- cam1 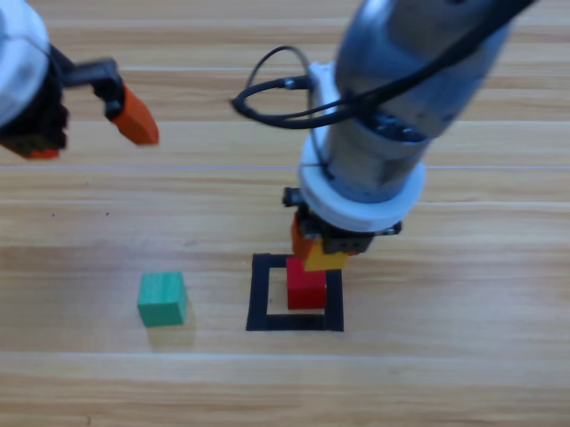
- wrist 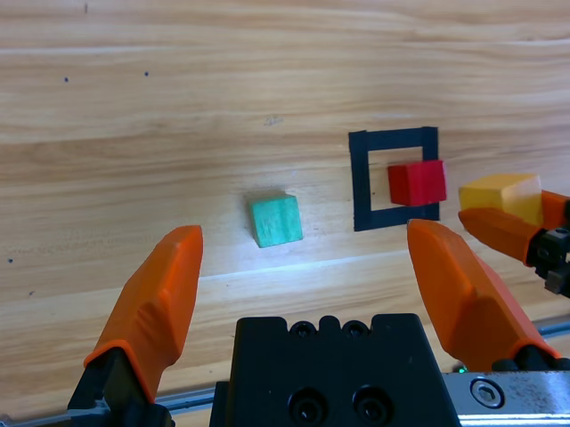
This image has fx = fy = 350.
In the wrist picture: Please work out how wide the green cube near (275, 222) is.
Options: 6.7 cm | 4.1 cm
4.1 cm
